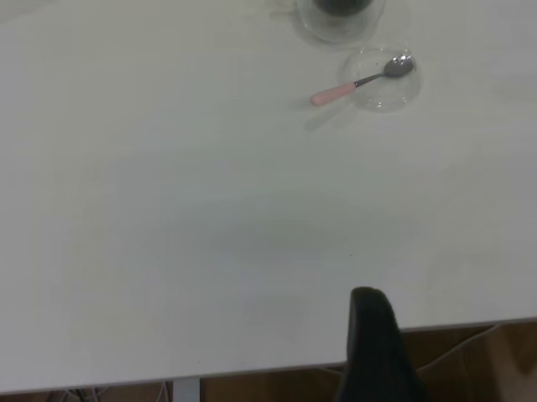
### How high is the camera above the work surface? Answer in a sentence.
It's 0.471 m up.

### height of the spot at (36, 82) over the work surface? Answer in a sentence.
It's 0.000 m up.

